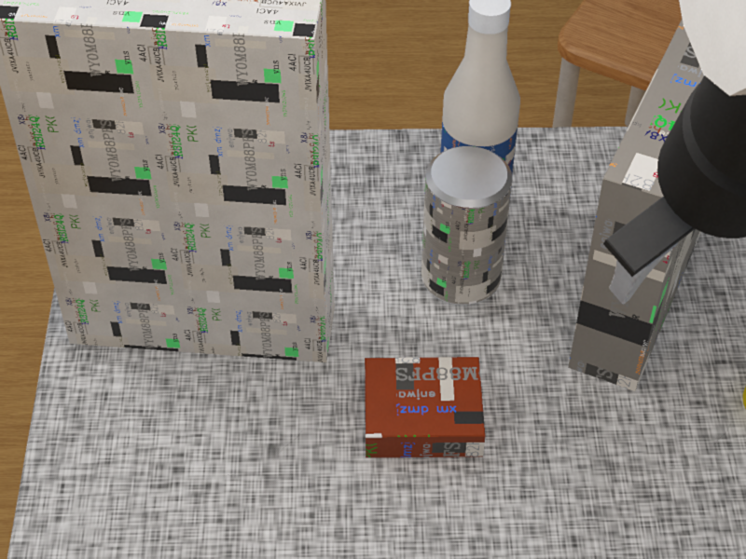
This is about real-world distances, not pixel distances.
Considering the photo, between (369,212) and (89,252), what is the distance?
276 millimetres

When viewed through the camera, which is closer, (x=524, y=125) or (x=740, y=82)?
(x=740, y=82)

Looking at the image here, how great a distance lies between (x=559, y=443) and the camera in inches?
40.14

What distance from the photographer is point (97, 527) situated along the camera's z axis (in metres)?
0.971

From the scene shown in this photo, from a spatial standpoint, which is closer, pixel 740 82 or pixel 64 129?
pixel 740 82

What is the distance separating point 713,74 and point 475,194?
0.635 m

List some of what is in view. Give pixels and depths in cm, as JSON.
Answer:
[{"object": "box", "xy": [423, 407], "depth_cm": 100.5}]

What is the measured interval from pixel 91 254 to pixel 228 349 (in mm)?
138

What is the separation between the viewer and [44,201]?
37.60 inches

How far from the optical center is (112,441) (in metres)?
1.019

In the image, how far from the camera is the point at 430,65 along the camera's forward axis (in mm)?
2607

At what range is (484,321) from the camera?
3.594ft

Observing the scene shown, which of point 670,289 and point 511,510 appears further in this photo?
point 670,289

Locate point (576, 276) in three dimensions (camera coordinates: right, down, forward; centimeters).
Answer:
(16.9, -0.3, 112.8)

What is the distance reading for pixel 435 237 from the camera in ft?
3.463

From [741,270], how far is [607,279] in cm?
21.0

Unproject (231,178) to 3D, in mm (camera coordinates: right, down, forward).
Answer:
(-96, -68, 920)

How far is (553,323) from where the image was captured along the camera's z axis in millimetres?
1094
